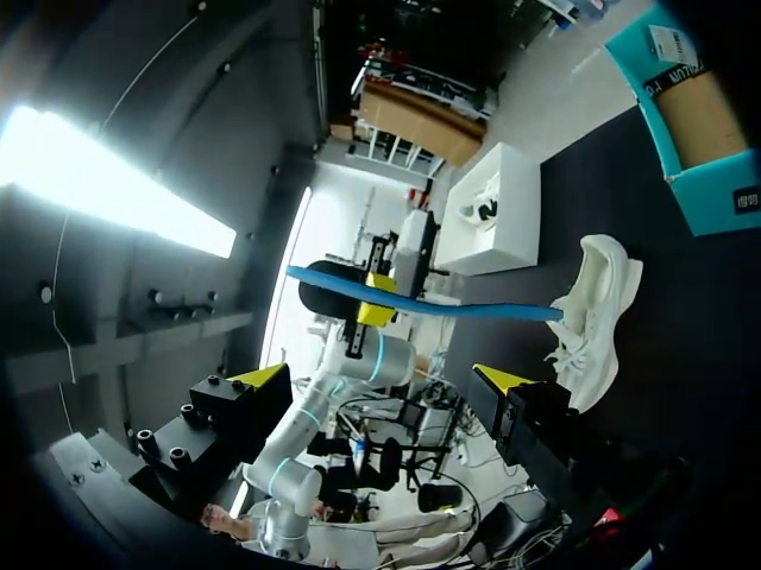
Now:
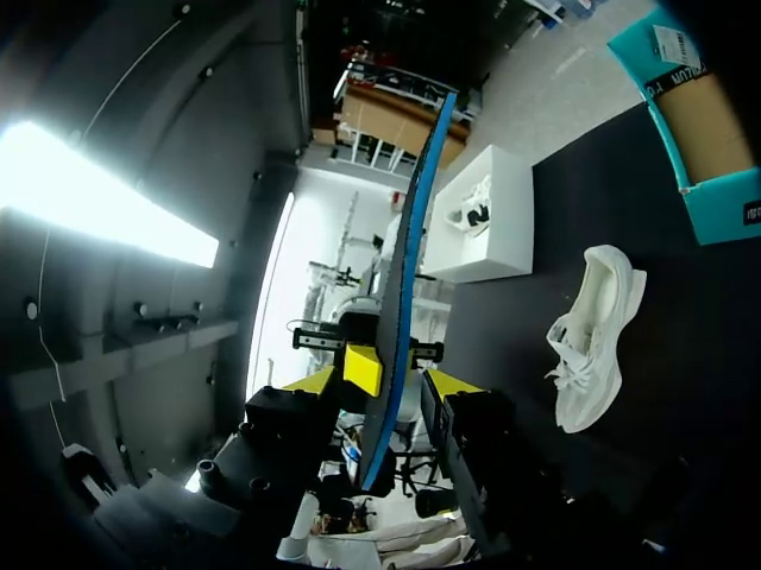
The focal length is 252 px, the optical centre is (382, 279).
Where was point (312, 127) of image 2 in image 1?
[329, 123]
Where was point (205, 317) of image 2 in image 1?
[219, 307]
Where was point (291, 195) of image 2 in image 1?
[309, 189]
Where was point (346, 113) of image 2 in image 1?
[364, 109]
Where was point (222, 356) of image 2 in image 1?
[235, 346]
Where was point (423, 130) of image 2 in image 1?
[440, 127]
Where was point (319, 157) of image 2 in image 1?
[336, 152]
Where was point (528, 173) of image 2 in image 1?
[536, 170]
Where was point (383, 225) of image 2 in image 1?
[399, 220]
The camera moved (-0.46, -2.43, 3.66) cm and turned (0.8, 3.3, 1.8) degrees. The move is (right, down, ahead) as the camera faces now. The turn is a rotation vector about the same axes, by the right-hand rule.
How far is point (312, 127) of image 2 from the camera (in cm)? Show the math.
Same point in image 1: (329, 123)
Lens distortion: too large to triangulate
Depth ≈ 413.2 cm
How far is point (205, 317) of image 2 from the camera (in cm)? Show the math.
Same point in image 1: (219, 307)
Lens distortion: too large to triangulate
Depth ≈ 357.0 cm
